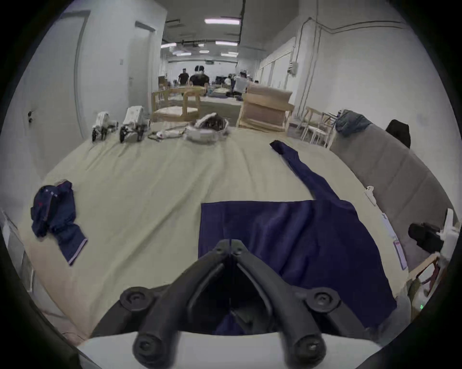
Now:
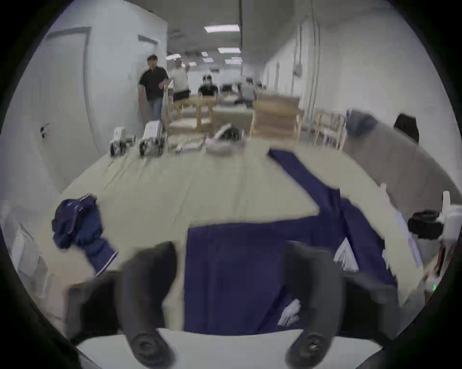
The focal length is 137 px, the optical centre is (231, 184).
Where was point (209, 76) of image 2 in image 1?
[202, 67]
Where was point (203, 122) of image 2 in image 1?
[189, 110]
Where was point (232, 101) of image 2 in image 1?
[223, 93]
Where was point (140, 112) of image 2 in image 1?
[129, 99]
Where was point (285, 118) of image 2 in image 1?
[275, 112]
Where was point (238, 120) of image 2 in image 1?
[226, 112]
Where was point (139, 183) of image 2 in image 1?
[115, 169]
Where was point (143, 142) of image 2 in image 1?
[123, 127]
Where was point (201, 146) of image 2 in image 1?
[182, 133]
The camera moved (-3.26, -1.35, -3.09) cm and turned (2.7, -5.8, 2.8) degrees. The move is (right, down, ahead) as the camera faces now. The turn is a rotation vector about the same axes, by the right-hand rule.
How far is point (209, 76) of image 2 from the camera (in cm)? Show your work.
Match in image 1: (202, 67)
Lens distortion: too large to triangulate
Depth ≈ 242.6 cm
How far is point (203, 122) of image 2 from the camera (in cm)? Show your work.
Match in image 1: (189, 110)
Lens distortion: too large to triangulate
Depth ≈ 139.5 cm
